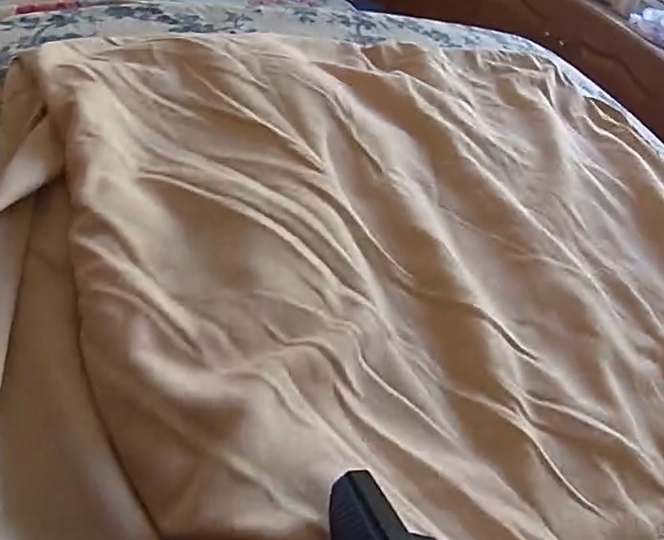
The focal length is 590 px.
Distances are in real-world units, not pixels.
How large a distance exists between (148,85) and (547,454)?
0.211 meters

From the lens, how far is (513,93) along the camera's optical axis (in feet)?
1.287

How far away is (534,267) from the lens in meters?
0.240

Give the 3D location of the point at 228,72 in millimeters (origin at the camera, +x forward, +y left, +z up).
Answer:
(260, 44, 92)

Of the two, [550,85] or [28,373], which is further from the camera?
[550,85]

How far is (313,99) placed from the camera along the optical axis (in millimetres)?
269

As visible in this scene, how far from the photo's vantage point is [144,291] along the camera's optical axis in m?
0.152

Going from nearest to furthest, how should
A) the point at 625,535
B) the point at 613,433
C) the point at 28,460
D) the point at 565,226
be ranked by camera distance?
the point at 28,460 < the point at 625,535 < the point at 613,433 < the point at 565,226

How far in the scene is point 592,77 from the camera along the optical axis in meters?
1.413

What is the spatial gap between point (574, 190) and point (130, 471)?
0.930ft

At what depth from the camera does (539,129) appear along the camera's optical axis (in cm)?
35.9

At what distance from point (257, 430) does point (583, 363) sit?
137mm

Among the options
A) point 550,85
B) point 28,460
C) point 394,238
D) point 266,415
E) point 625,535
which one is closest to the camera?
point 28,460

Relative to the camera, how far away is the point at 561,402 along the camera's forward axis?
18.7cm

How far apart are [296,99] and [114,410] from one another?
0.591ft

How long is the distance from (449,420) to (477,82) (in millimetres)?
286

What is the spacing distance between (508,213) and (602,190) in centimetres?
10.9

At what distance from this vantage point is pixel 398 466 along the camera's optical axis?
14.5cm

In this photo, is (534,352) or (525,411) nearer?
(525,411)

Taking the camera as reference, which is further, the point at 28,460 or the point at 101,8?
the point at 101,8

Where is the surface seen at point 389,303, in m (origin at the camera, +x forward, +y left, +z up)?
(0.190, -0.019, -0.010)

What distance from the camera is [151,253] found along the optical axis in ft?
0.546

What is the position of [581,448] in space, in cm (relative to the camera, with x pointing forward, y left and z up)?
(17.6, -8.6, -5.4)
